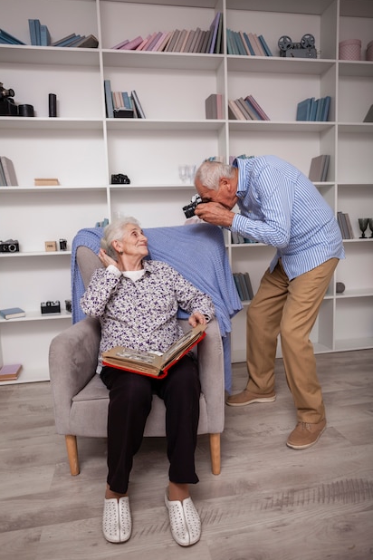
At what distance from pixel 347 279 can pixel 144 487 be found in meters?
2.55

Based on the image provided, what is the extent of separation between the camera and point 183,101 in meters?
3.04

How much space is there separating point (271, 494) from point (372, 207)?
2.65m

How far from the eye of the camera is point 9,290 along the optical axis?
296cm

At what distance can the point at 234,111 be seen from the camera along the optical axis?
114 inches

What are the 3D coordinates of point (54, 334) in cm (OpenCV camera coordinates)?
(-100, 41, 306)

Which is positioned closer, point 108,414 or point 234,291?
point 108,414

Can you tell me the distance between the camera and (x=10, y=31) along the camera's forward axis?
2.74 m

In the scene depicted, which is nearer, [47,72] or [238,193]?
[238,193]

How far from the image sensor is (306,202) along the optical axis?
183cm

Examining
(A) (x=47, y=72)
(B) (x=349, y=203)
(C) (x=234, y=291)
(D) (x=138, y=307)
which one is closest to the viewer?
(D) (x=138, y=307)

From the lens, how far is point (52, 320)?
306cm

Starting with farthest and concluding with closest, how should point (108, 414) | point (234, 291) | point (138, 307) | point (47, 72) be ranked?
point (47, 72) > point (234, 291) > point (138, 307) > point (108, 414)

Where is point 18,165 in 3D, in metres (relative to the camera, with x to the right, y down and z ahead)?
(-1.19, -0.81, 2.87)

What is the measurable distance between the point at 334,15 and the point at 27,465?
11.3 ft

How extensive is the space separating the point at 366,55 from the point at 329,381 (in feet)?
8.29

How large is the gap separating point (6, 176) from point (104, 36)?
4.02ft

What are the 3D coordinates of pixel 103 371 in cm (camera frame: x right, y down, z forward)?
(-34, 37, 164)

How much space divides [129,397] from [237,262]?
2.04m

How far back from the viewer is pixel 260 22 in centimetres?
308

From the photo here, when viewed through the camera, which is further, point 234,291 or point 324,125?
point 324,125

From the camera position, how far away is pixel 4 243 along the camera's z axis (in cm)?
277

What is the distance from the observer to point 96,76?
9.51 ft
